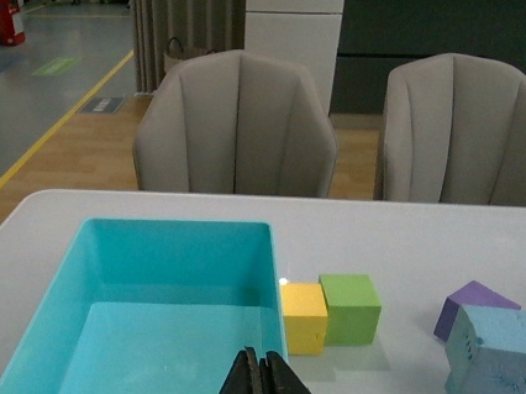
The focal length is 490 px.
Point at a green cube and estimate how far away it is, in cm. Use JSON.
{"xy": [350, 293], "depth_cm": 55.2}
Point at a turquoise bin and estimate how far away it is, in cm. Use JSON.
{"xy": [152, 305], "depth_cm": 63.1}
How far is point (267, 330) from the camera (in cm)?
54.0
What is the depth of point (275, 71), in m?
0.971
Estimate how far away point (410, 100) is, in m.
0.993
